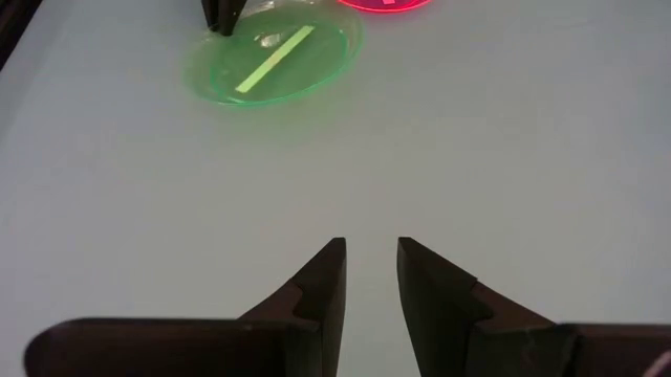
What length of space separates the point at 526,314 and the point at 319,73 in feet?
0.93

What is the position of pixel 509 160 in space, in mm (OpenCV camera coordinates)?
(143, -26, 284)

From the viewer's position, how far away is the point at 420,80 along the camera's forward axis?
12.25 inches

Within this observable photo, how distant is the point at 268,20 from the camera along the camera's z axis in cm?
32.8

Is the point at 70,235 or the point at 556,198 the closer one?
the point at 70,235

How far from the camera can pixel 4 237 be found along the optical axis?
9.31 inches

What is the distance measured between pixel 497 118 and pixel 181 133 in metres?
0.27

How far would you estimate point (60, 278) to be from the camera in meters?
0.23

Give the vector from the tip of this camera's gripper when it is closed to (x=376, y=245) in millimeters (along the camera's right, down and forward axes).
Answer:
(18, 20, 140)

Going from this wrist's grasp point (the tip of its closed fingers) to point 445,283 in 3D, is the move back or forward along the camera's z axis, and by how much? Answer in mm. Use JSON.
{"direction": "back", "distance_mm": 36}

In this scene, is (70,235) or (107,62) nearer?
(70,235)

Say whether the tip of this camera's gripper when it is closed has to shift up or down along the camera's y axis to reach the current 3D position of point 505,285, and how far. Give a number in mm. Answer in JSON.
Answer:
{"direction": "down", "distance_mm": 48}

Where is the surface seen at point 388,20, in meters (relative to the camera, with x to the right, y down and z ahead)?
(0.050, -0.172, 0.337)

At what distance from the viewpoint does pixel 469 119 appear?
0.30m

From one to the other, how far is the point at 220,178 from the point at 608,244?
30.6 centimetres

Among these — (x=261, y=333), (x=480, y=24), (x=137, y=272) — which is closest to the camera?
(x=261, y=333)

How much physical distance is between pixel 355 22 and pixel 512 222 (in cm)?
23.6

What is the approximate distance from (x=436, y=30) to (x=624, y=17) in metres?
0.21

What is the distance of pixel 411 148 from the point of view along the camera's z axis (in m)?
0.28

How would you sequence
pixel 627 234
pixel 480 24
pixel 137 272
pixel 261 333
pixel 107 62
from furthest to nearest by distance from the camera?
pixel 480 24
pixel 107 62
pixel 627 234
pixel 137 272
pixel 261 333

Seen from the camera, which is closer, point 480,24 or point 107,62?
point 107,62

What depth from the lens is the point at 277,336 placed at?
3.5 centimetres

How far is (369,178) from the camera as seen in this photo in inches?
10.64

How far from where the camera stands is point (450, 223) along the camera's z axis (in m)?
0.26

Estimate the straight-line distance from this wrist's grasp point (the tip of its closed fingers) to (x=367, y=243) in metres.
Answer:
0.14

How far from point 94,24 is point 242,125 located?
0.18m

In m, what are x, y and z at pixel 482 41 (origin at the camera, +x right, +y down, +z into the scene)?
(0.143, -0.150, 0.334)
